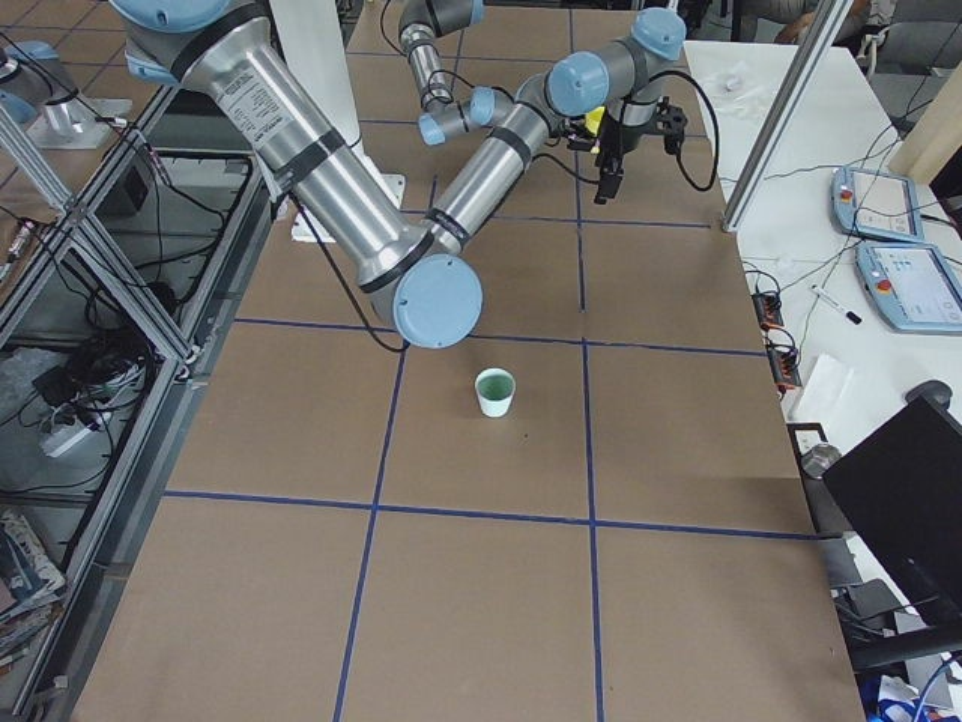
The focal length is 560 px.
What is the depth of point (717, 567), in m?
0.963
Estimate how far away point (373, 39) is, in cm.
202.2
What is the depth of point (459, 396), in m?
1.160
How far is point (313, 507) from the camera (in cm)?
102.3
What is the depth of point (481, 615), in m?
0.918
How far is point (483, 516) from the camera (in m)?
1.016
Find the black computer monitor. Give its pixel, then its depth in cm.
(899, 492), 82.9 cm
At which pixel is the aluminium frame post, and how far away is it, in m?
(825, 29), 1.017 m
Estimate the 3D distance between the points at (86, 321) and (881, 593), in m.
2.620
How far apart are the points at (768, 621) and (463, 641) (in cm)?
50.3
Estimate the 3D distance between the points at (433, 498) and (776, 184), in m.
1.448
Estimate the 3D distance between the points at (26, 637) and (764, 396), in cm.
199.3
